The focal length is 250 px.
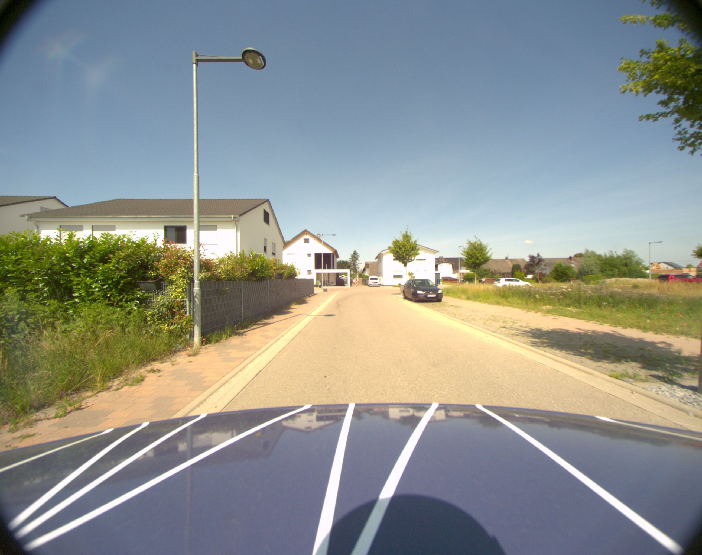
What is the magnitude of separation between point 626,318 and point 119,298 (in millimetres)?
14591

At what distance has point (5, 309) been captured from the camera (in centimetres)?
440

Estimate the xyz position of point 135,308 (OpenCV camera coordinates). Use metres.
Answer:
(-4.78, 0.62, 5.43)

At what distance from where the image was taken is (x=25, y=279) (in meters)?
5.04

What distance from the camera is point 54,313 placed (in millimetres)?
5292

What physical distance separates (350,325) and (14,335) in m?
7.20

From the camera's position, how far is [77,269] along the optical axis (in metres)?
5.12

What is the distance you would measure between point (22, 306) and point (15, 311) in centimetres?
107

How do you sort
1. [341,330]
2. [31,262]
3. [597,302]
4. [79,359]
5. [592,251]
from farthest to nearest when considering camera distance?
[592,251] → [597,302] → [341,330] → [31,262] → [79,359]

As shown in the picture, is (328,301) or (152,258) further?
(328,301)

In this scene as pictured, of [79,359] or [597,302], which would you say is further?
[597,302]

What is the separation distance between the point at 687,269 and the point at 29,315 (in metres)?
137

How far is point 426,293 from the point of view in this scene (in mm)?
14681

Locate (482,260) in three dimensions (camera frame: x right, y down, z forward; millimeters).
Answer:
(15672, -2448, 29699)

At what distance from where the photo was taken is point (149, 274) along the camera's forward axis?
5.49m

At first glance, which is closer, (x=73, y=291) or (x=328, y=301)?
(x=73, y=291)

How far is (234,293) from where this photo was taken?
760cm

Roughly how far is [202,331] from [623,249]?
10284 cm

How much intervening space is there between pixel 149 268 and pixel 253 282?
3541mm

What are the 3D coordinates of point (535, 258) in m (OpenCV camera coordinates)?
(49.71, -5.92, 67.06)

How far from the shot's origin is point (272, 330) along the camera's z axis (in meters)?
7.87

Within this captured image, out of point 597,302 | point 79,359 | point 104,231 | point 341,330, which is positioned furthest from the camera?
point 104,231

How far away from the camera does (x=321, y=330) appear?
26.0 ft
